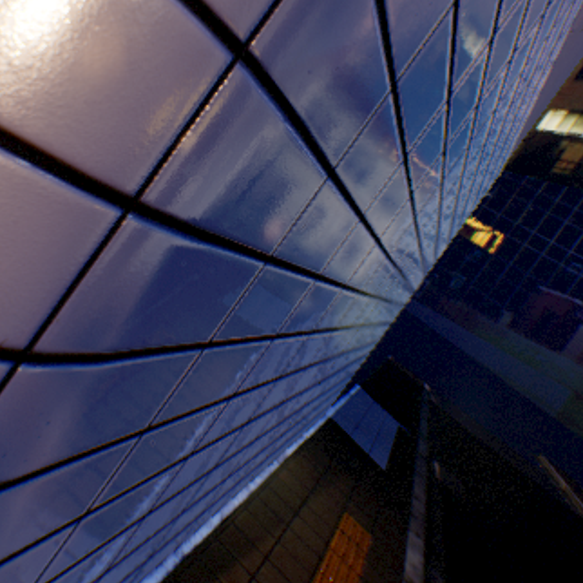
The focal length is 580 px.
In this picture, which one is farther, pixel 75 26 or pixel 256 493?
pixel 256 493

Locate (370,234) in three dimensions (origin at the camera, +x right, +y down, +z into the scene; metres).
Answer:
(0.34, -0.27, 2.61)

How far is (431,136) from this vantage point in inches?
93.5

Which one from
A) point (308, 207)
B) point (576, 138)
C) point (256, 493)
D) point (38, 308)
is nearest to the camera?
point (38, 308)

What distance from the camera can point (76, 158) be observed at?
710 millimetres

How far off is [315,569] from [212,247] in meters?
4.46

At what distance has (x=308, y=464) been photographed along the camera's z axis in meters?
6.95

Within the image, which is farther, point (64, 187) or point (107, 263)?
point (107, 263)

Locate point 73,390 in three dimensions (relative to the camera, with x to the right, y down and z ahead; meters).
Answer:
(-0.39, 0.17, 1.03)

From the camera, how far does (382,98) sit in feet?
4.80

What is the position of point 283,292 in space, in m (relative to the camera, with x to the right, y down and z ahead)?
(-0.03, -0.01, 1.91)

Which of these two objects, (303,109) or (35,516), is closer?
(303,109)

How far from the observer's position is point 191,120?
809mm

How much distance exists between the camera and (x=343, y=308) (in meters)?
3.42

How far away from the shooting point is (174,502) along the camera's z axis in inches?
108

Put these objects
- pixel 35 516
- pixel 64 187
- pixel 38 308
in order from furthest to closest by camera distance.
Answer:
pixel 35 516
pixel 38 308
pixel 64 187

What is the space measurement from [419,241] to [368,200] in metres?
2.76

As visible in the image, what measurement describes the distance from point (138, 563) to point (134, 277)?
2436mm

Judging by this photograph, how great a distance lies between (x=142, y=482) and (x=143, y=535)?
0.77 metres

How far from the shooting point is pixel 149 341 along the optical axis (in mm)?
1189

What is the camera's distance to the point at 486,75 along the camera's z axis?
254cm

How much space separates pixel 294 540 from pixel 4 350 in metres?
4.75

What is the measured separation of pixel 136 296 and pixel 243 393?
152 centimetres
